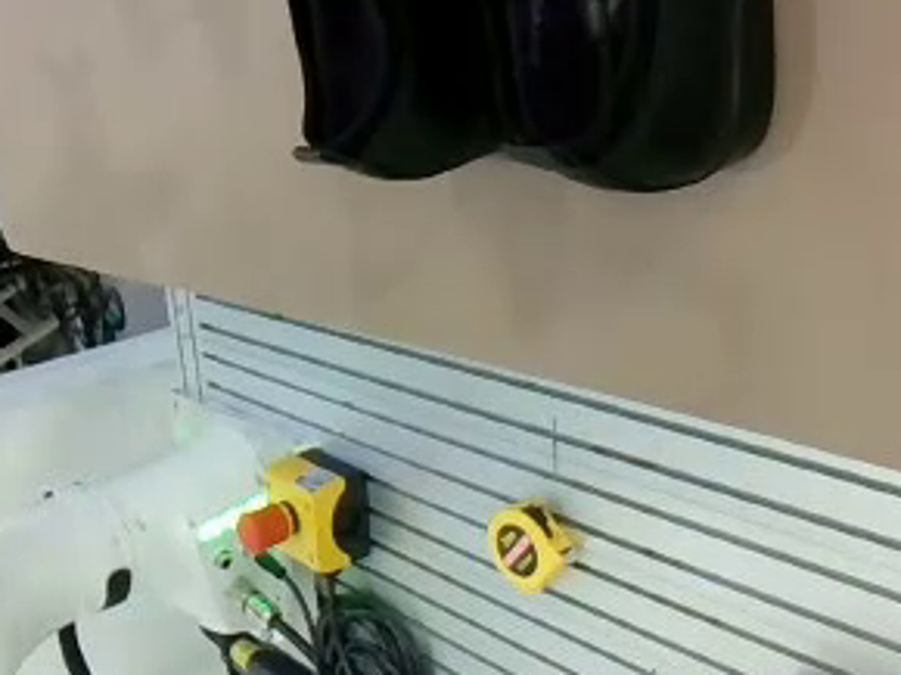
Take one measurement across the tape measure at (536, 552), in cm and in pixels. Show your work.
Actual size ≈ 6.1 cm
Edge pixels: (497, 513), (558, 574)
Size in the image = √((558 − 497)² + (574 − 513)²) = 86 px
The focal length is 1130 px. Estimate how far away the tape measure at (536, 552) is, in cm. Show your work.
Depth = focal length × actual size ÷ size in the image = 1130 × 6.1 ÷ 86 = 80.2 cm
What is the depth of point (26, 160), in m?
0.97
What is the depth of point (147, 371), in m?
2.21
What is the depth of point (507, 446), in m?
0.78
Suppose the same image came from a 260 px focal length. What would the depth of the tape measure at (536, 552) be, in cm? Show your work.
Depth = focal length × actual size ÷ size in the image = 260 × 6.1 ÷ 86 = 18.4 cm
